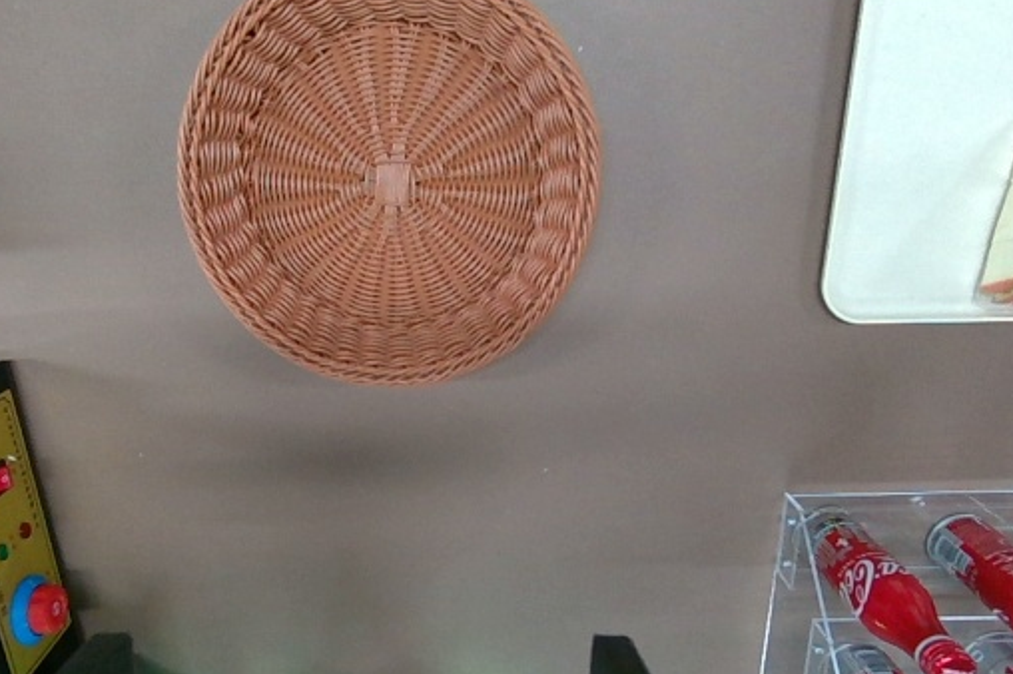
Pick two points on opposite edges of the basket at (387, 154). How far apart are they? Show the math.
Real size ≈ 28.8 cm
Opposite edges: (180, 165), (599, 165)
Size in pixels = 599 - 180 = 419 px
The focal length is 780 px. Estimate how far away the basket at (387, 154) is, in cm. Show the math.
Depth = focal length × real size / size in pixels = 780 × 28.8 / 419 = 53.6 cm
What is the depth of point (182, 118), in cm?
57.8
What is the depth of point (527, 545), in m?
0.682
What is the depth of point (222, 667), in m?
0.741
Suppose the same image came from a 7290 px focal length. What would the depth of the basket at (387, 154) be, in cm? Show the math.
Depth = focal length × real size / size in pixels = 7290 × 28.8 / 419 = 501.1 cm
